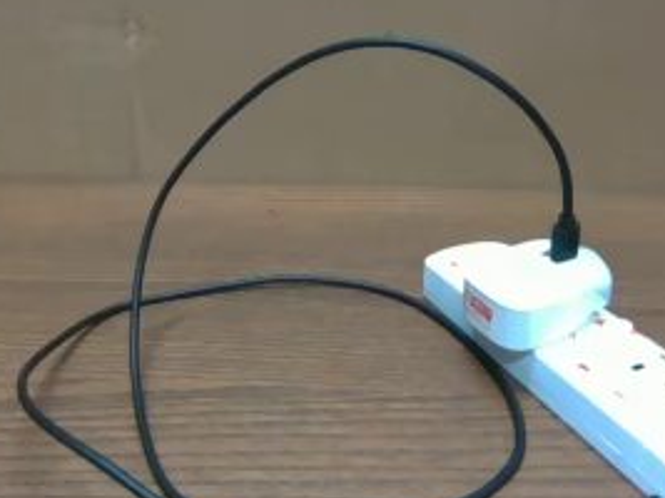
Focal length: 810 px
Of the point at 247,324 and the point at 561,165, the one sitting further away is the point at 247,324.
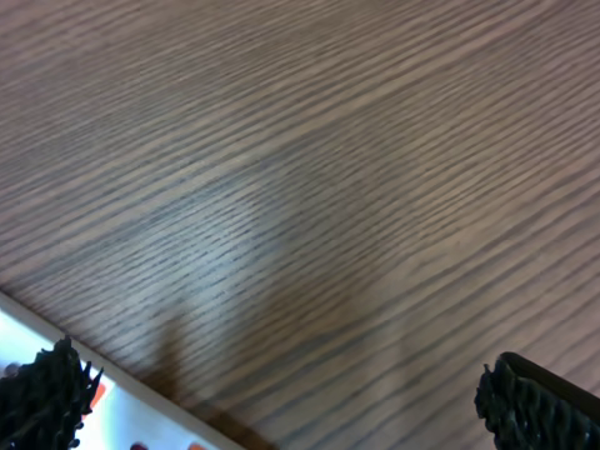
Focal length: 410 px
Of the point at 551,409 and the point at 508,265, the one sitting further away is the point at 508,265.
